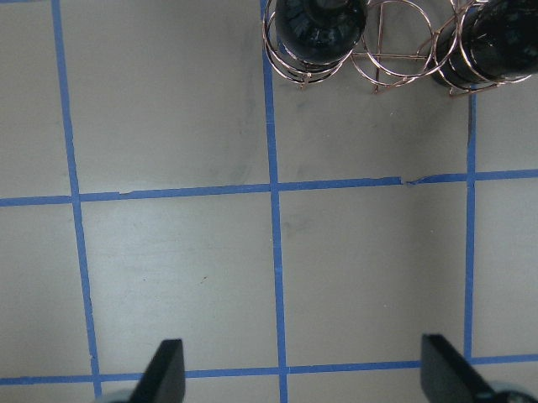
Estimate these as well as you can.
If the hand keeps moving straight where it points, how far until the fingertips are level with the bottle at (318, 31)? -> Around 142 millimetres.
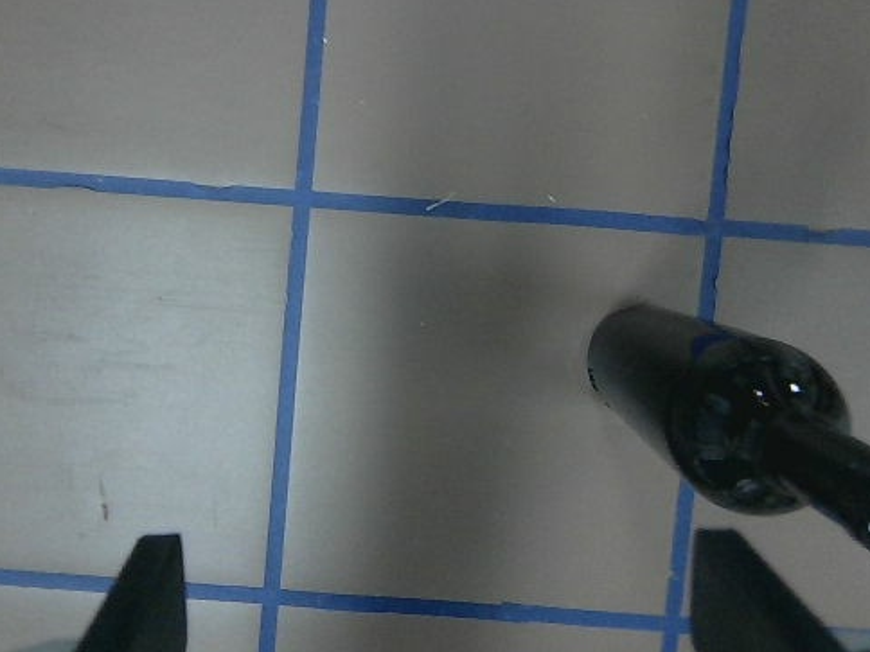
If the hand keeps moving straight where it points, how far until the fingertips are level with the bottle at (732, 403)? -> Around 162 millimetres.
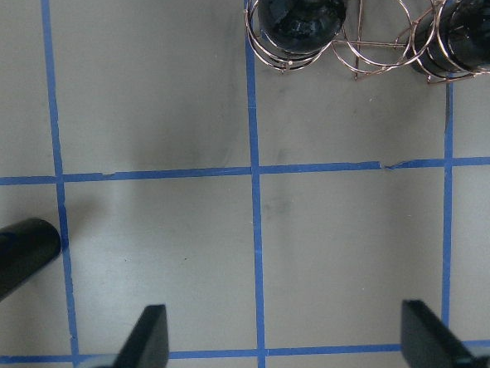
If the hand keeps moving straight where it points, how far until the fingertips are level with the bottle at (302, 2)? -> Around 117 millimetres.
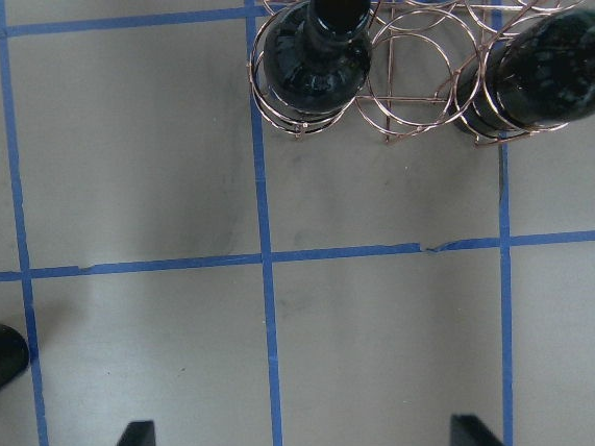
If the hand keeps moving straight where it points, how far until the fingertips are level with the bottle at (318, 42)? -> Around 99 millimetres.
